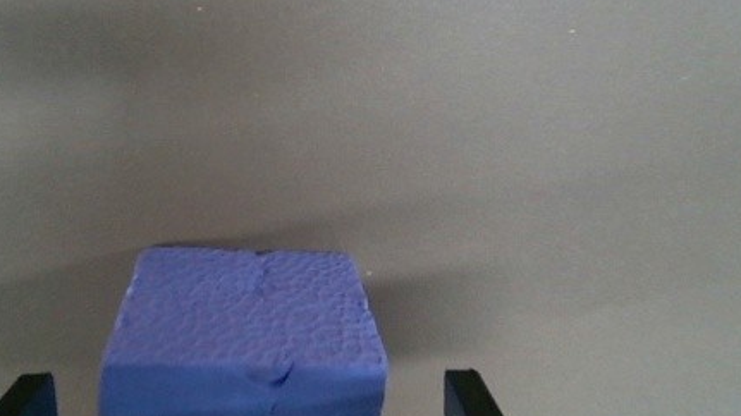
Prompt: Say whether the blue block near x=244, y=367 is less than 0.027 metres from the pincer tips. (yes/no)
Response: no

